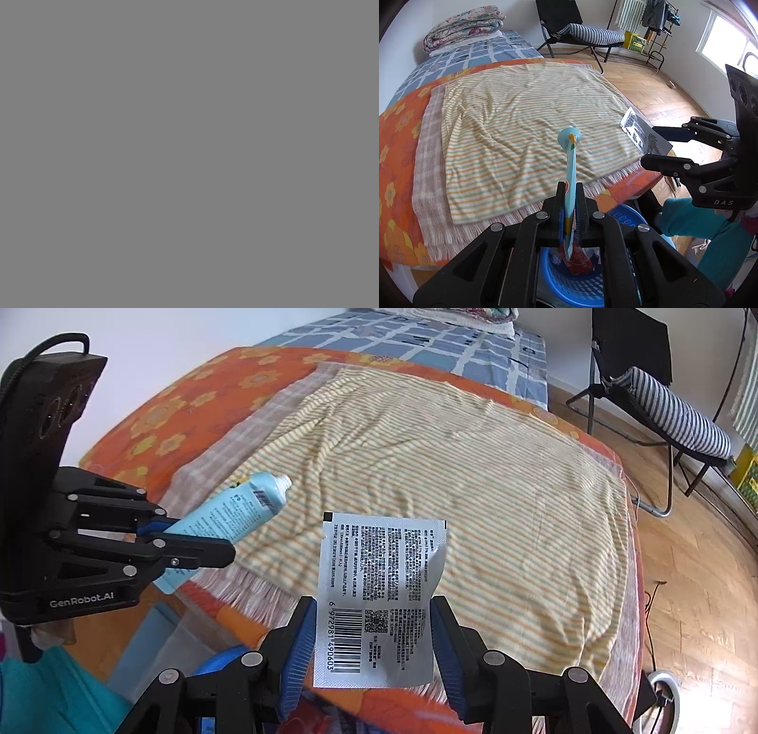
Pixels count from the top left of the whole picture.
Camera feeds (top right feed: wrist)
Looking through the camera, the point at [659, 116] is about 1.087 m away.
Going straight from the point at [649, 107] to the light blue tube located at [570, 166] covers 1.319 m.
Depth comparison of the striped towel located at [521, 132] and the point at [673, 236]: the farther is the point at [673, 236].
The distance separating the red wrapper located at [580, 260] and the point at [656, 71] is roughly 2.919 m.
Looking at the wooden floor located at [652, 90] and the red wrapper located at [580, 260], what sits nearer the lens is the red wrapper.
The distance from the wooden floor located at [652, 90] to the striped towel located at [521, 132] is 1.688 m.
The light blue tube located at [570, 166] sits 0.100 m from the camera.
